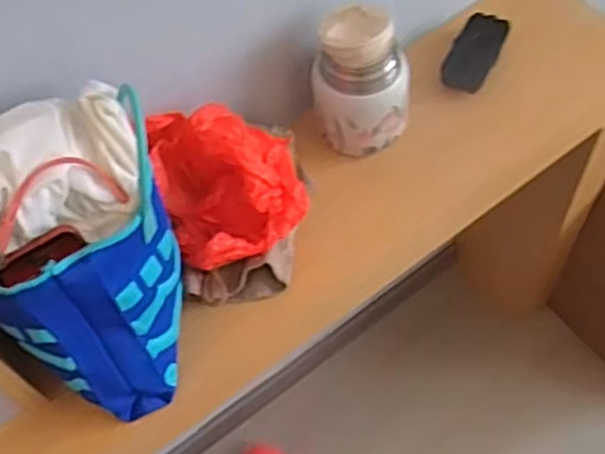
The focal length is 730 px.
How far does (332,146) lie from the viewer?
0.780 metres

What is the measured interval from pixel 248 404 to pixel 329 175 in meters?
0.701

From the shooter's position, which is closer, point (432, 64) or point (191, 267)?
point (191, 267)

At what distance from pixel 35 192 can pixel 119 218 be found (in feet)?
0.211

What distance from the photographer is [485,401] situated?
53.82 inches

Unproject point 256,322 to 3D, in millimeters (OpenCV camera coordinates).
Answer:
(-46, 94, 726)

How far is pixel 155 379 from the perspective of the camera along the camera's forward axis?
2.115 ft

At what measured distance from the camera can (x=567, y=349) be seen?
1.356 m

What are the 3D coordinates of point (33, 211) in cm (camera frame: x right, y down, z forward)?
(-19.6, -1.1, 53.5)

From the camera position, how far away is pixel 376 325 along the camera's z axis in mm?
1394

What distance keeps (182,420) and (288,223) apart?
0.218 m

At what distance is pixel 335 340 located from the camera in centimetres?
138.5

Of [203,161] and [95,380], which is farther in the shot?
[203,161]

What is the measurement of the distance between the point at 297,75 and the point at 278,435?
2.644 ft

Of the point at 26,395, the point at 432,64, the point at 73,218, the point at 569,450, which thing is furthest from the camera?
the point at 569,450

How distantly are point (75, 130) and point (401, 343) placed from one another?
95.6 cm

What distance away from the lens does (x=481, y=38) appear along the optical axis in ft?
2.743

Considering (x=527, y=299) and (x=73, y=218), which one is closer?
(x=73, y=218)

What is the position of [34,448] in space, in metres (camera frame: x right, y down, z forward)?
(-0.243, 0.200, 0.672)

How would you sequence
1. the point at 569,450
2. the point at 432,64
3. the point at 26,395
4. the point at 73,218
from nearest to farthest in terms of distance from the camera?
the point at 73,218 < the point at 26,395 < the point at 432,64 < the point at 569,450

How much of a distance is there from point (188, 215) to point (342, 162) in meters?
0.176

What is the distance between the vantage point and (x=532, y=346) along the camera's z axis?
53.72 inches

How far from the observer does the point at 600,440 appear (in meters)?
1.326
